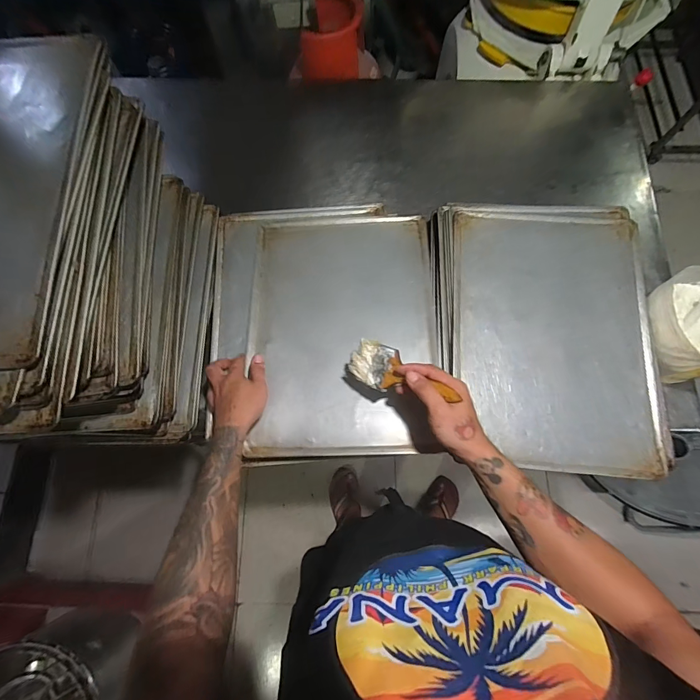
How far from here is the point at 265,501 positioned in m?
1.37

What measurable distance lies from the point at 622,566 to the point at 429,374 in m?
0.28

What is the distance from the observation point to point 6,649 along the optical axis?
80.9 cm

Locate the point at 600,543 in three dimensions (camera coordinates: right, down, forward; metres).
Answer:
(0.271, 0.210, 0.378)

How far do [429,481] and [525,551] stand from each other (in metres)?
0.98

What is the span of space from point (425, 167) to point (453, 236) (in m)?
0.28

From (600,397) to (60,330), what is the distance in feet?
2.51

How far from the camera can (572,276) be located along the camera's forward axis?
61.0 centimetres

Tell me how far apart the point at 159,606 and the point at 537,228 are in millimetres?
761

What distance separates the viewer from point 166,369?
58.1 centimetres

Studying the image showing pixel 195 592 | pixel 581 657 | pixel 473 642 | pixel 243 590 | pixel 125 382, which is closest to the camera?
pixel 581 657

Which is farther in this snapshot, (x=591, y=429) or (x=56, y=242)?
(x=591, y=429)

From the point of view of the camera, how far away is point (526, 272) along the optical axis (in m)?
0.62

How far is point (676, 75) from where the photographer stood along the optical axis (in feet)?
5.31

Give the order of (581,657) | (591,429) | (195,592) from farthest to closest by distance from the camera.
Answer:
(591,429) → (195,592) → (581,657)

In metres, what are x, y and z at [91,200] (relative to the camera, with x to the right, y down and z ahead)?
(-0.336, -0.195, 0.454)

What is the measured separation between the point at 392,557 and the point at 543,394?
36.2 cm

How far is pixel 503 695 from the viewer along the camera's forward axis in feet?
0.73

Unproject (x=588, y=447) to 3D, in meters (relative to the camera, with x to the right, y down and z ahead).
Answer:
(0.373, 0.153, 0.546)

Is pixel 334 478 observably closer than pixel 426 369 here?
No

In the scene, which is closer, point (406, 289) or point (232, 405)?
point (232, 405)

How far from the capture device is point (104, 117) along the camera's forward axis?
476mm

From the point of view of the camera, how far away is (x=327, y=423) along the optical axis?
0.58 m
